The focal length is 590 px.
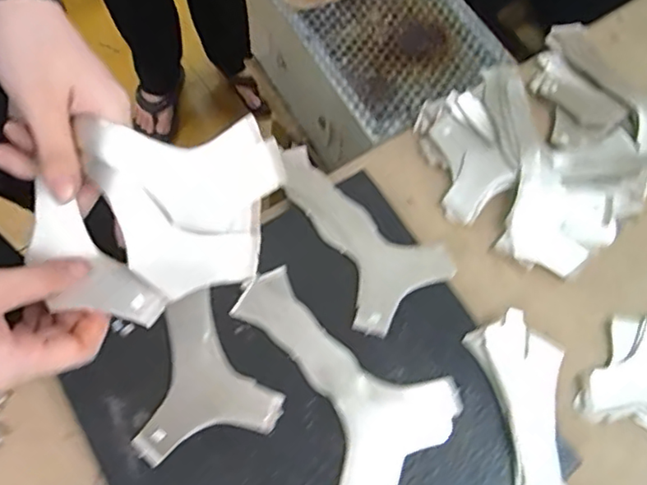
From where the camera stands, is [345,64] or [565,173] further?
[345,64]

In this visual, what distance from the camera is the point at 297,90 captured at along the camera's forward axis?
0.721m

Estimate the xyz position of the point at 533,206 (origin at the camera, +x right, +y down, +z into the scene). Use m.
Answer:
(0.189, -0.032, 0.518)

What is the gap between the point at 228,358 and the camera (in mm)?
460

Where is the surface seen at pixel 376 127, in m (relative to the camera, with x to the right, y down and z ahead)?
(0.055, -0.118, 0.597)

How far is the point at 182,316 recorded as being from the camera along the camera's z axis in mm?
470

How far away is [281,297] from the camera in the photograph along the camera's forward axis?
0.478 m

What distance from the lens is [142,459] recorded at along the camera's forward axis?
0.426m

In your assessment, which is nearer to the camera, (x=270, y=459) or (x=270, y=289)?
(x=270, y=459)

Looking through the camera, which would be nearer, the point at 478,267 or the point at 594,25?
the point at 478,267

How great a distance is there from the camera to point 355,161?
0.596m

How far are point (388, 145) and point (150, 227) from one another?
29.8 cm

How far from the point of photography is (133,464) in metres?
0.428

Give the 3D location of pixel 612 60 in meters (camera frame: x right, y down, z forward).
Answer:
(0.305, -0.192, 0.601)

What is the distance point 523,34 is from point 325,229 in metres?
0.572

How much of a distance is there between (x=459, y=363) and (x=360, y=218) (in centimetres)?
14.8

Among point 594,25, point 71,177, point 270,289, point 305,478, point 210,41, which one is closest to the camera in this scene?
point 71,177

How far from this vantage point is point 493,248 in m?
0.520

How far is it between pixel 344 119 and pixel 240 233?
0.285 meters

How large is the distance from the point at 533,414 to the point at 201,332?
0.861 ft

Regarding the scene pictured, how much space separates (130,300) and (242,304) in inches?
5.57

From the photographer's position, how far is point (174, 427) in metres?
0.435

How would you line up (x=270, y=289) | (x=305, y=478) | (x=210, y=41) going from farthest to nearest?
(x=210, y=41)
(x=270, y=289)
(x=305, y=478)
